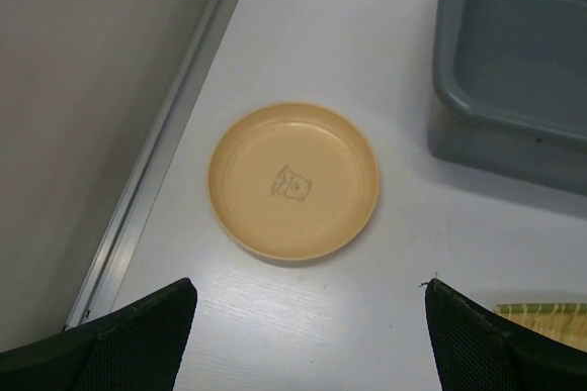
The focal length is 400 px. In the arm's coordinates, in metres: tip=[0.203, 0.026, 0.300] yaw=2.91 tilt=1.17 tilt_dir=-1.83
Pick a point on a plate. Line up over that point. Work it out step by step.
Plate: at (296, 179)
Going straight down, the gripper lands at: (304, 332)
Offset right in the picture: about -0.014 m
Offset up in the picture: about 0.178 m
Picture right, in the arm's axes = (cos(yaw), sin(yaw)) = (cos(2.91), sin(2.91)) = (-0.973, 0.230)
Picture up, in the arm's axes = (-sin(yaw), cos(yaw)) = (-0.230, -0.973)
Move = offset right * picture right + offset up * picture up = -0.014 * (-0.973, 0.230) + 0.178 * (-0.230, -0.973) = (-0.027, -0.176) m
Target = tip + move = (0.203, 0.026) + (-0.027, -0.176) = (0.176, -0.150) m
Distance to move = sqrt((-0.027)^2 + (-0.176)^2) = 0.178 m
Lined up before the move (within 0.02 m)? 0.178 >= 0.02, so no
